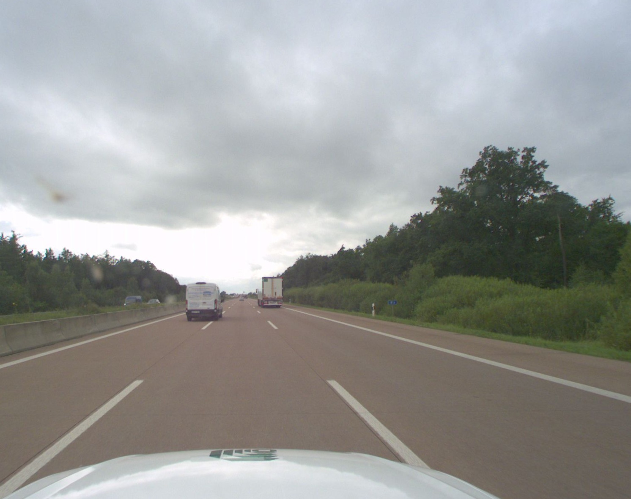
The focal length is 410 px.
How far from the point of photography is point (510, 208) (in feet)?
189

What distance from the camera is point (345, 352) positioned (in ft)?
35.4

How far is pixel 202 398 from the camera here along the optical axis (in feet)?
18.6

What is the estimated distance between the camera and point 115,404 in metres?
5.27

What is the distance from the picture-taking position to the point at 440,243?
72385 mm

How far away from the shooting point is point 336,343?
13139mm

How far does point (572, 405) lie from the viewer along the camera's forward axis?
20.0ft

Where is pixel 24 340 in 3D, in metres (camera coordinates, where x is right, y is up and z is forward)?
(-8.77, -2.64, 10.77)

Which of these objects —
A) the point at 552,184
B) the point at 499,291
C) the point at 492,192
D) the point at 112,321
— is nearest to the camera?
the point at 112,321

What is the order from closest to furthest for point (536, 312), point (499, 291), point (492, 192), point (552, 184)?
point (536, 312) < point (499, 291) < point (492, 192) < point (552, 184)

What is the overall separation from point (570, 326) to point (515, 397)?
15861 mm

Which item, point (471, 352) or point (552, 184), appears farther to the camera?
point (552, 184)

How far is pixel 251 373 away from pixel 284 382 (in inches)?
39.6

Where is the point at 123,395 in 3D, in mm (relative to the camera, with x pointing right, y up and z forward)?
(-2976, -2210, 5742)

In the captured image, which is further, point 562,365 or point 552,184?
point 552,184

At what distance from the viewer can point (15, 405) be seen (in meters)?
5.03

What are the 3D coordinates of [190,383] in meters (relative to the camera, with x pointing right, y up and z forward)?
(-2.21, -2.30, 6.71)

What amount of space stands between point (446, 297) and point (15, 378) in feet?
96.6

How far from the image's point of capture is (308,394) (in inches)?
245

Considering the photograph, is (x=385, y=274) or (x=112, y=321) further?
(x=385, y=274)

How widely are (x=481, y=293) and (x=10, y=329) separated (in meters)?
29.1

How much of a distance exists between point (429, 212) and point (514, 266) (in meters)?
14.7

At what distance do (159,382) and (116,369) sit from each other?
1760mm
